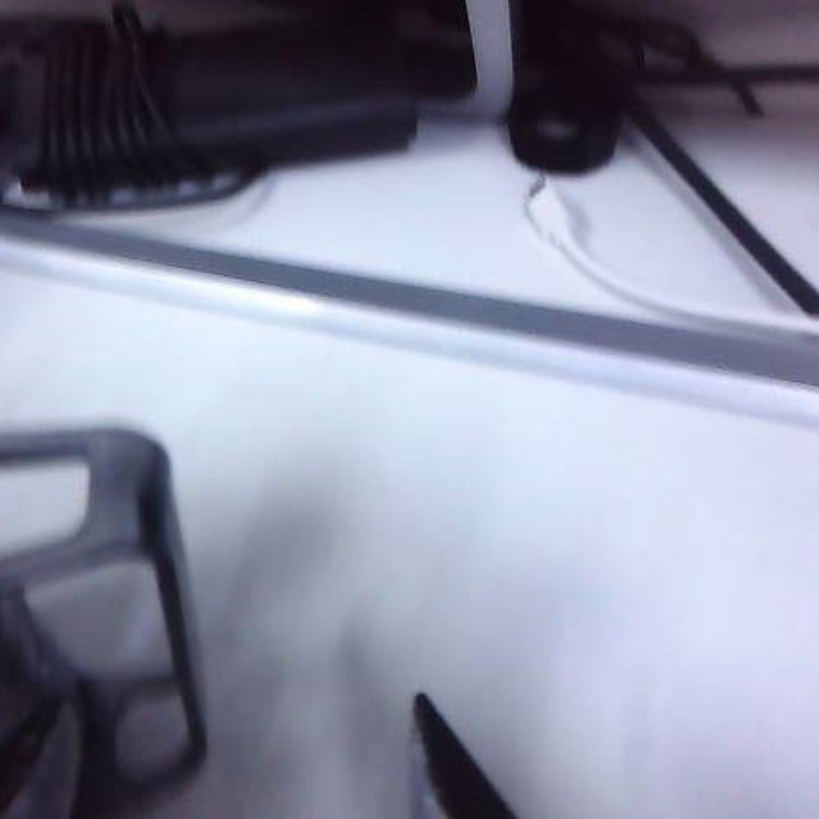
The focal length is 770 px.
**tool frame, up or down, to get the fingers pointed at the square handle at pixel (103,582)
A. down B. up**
A. down

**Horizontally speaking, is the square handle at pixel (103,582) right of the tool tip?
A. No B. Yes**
A. No

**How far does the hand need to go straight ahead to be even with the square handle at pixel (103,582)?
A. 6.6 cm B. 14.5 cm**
A. 6.6 cm

